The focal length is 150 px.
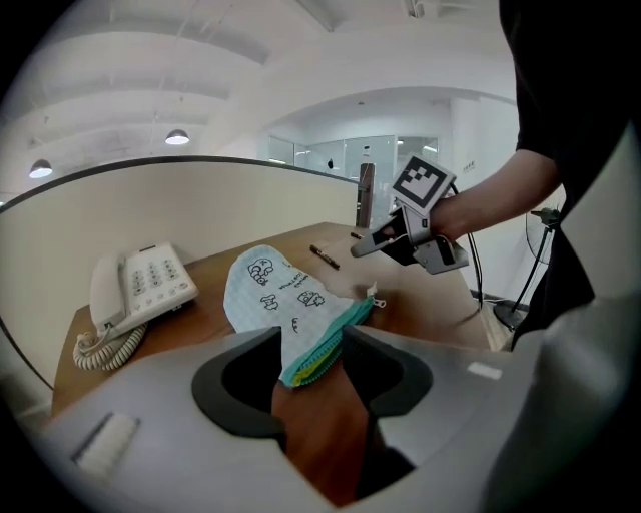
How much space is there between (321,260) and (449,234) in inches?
10.57

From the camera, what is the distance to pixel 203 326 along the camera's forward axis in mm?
166

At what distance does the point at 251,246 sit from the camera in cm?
44.5

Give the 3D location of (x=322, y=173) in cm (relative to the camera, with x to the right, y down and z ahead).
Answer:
(2.6, -42.4, 74.0)

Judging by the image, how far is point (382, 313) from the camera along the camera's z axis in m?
0.199

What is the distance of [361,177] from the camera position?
5.341ft

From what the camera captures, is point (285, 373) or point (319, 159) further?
point (319, 159)

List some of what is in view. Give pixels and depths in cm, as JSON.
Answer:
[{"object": "pouch", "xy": [270, 291], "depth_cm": 17.9}]

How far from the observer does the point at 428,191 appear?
0.151 metres

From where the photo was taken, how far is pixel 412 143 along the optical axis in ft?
8.383

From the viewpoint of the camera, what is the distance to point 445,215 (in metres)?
0.163

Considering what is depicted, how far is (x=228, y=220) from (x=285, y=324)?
382 millimetres

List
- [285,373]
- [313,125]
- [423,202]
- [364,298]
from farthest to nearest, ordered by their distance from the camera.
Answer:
[313,125] → [364,298] → [423,202] → [285,373]

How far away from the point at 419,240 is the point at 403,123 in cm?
390.3

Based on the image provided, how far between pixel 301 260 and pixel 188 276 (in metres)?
0.239

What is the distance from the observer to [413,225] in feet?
0.567

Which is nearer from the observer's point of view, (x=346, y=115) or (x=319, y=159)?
(x=346, y=115)

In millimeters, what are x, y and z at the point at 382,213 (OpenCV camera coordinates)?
(1487, -926, 3241)
